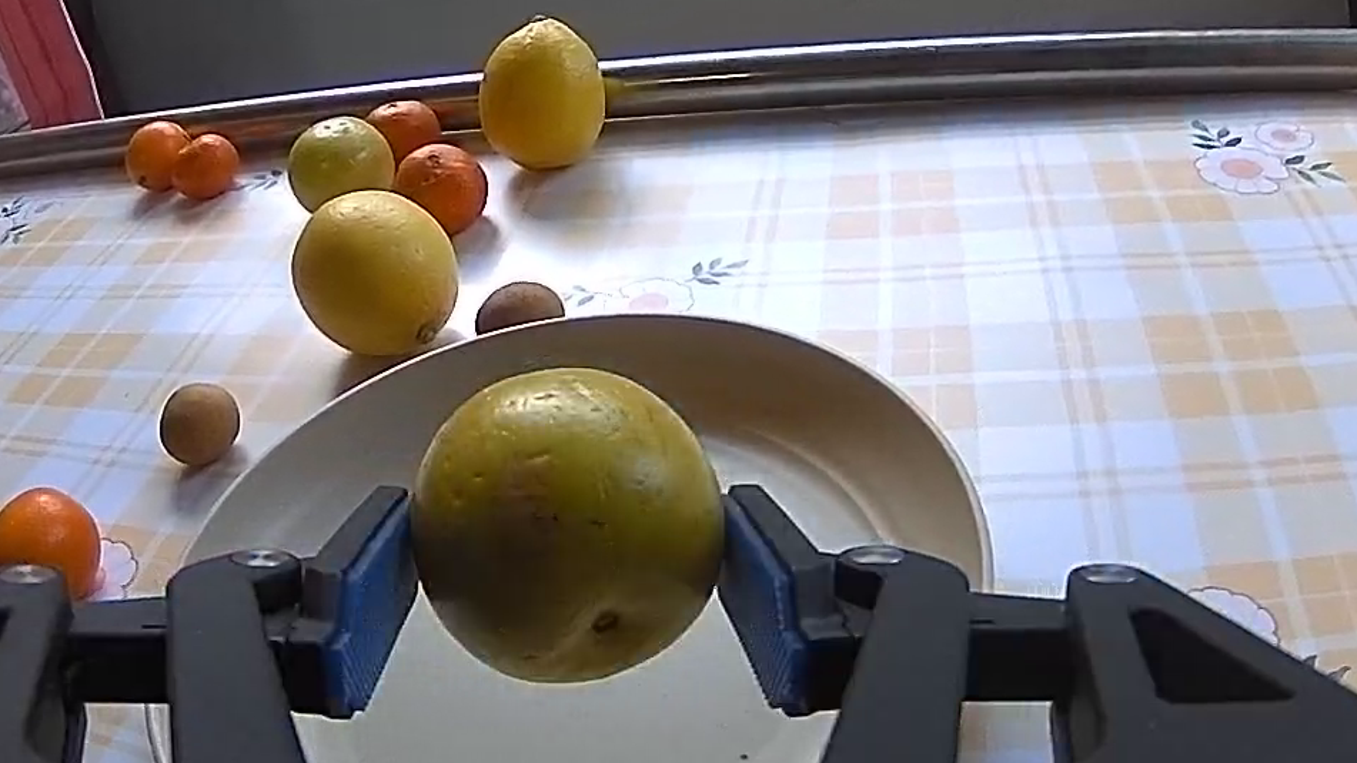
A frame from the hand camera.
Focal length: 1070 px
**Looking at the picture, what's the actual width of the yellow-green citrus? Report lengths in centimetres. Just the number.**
3.7

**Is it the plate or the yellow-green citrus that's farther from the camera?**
plate

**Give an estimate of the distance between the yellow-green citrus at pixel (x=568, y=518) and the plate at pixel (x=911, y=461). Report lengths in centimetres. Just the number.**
15.7

